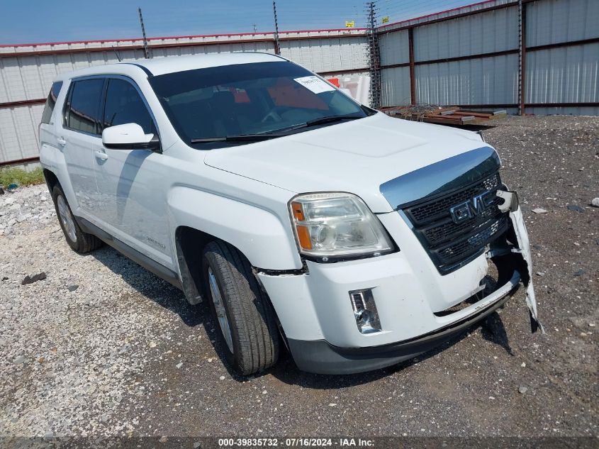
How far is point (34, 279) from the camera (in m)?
5.40
